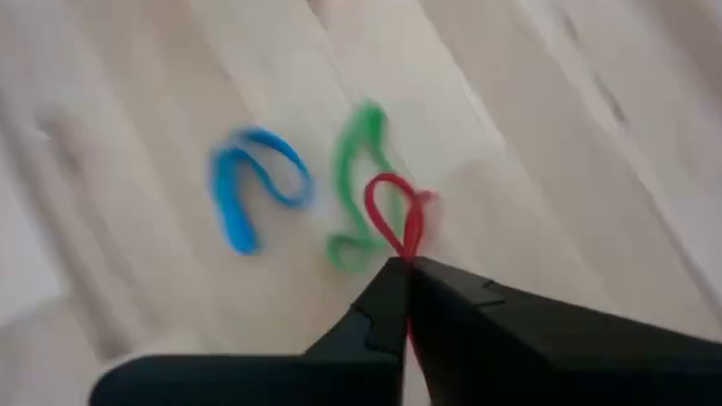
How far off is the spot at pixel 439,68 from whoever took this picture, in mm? It's roughly 176 mm from the lens.
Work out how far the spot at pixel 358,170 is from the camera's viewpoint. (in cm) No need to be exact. Somewhere near 16 cm.
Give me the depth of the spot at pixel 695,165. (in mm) The camera is 177 mm from the spot at pixel 695,165.
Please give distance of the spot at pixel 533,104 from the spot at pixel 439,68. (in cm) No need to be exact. Just about 5 cm.
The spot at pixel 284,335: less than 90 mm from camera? nope
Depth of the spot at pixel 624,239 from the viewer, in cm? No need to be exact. Depth: 17 cm.
